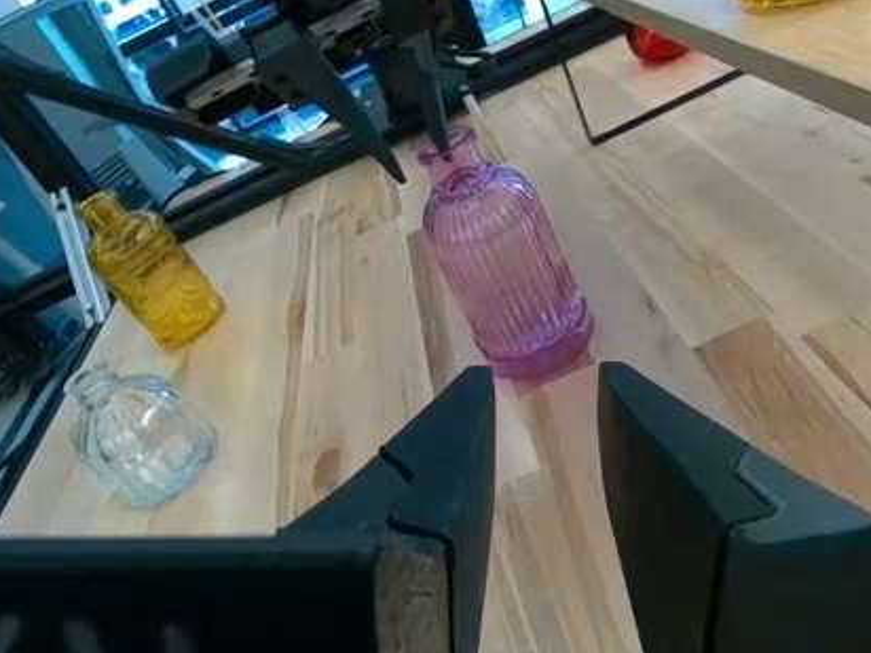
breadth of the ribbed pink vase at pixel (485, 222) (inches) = 2.1
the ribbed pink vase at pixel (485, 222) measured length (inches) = 4.8
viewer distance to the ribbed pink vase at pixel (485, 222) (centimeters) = 30.6
